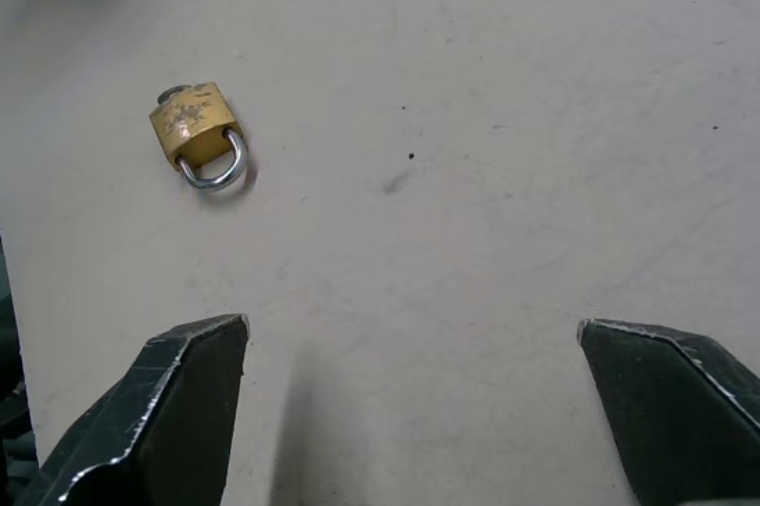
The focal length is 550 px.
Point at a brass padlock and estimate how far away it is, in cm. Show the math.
Pixel: (193, 121)
Opposite edges: (165, 153), (235, 118)
Apparent span = √((235 − 165)² + (153 − 118)²) = 78 px
Physical span ≈ 2.2 cm
Depth = focal length × physical span / apparent span = 550 × 2.2 / 78 = 15.5 cm
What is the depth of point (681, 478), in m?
0.074
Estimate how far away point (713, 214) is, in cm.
12.5
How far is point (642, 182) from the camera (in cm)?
13.3
